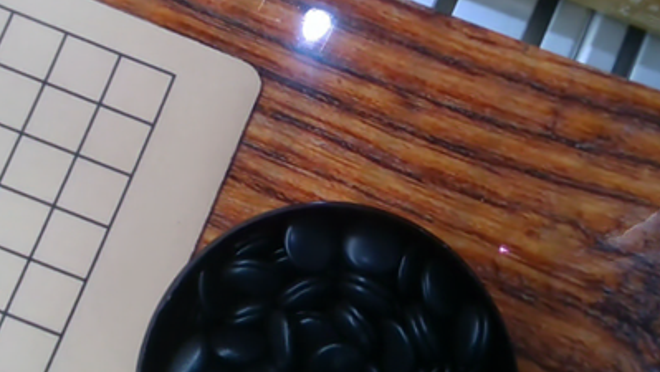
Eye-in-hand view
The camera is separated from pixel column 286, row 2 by 32 cm.
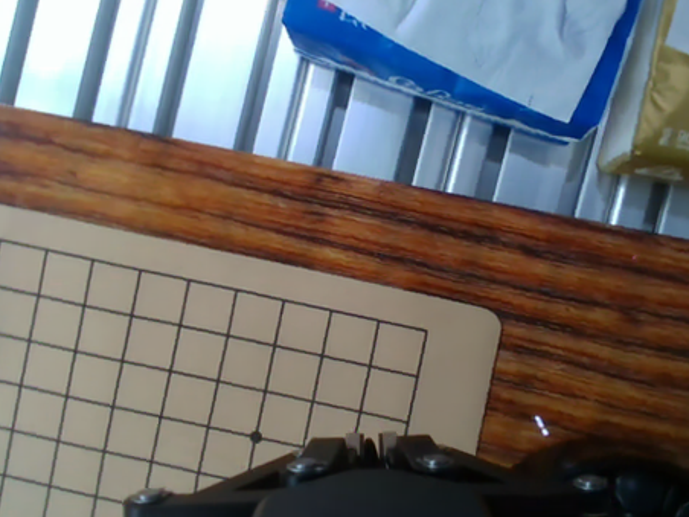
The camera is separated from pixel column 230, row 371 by 34 cm.
